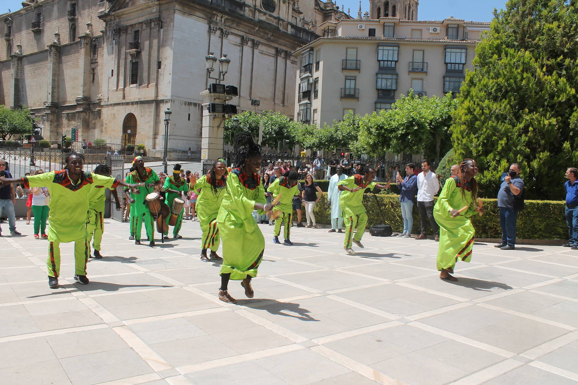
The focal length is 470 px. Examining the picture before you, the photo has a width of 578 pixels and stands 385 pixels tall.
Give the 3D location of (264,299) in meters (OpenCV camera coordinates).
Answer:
(-0.31, 1.33, 5.90)

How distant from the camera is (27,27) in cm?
6825

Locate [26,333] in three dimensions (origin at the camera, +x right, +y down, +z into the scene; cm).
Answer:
(-244, 131, 438)

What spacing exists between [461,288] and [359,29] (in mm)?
41539

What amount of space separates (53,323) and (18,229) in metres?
10.1

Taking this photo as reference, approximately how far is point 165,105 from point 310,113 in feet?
44.9

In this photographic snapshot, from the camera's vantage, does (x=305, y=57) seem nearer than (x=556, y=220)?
No

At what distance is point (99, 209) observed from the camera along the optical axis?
8719mm

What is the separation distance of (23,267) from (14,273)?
0.56 metres

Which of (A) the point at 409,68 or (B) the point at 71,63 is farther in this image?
(B) the point at 71,63

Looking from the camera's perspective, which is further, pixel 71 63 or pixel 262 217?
pixel 71 63

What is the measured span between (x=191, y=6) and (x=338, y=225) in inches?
1416

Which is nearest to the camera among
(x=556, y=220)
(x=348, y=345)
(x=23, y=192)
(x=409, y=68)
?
(x=348, y=345)

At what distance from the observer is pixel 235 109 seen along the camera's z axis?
21297mm

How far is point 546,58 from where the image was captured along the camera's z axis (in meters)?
12.6

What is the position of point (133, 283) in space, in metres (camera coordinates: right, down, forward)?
(-2.18, 1.27, 6.59)

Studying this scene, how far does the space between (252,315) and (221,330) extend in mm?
620

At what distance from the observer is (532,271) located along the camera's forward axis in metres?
8.11

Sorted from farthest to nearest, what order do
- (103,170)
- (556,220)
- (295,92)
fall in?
1. (295,92)
2. (556,220)
3. (103,170)

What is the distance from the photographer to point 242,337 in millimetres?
4469

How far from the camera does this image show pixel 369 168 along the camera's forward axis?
31.6 ft

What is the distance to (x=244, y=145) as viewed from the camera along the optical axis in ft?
19.9

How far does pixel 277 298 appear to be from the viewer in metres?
5.95
